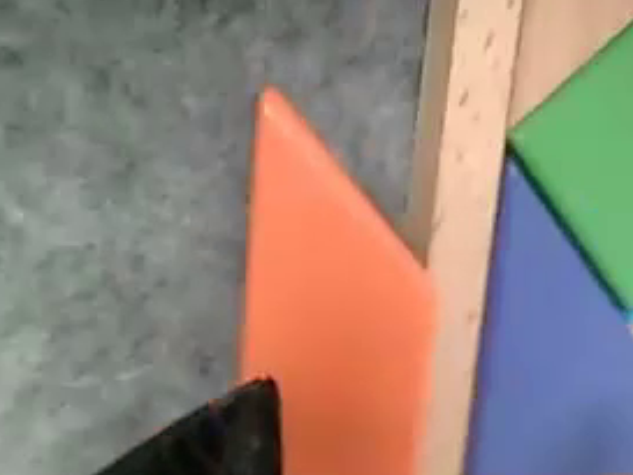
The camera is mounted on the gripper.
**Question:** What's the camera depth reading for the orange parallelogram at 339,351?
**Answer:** 135 mm

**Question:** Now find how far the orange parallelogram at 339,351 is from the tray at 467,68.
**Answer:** 42 mm

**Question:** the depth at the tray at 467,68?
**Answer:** 141 mm

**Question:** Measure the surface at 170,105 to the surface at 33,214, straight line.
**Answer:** 22 mm

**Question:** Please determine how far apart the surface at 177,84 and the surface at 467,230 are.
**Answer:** 44 mm

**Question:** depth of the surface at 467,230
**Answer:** 145 mm

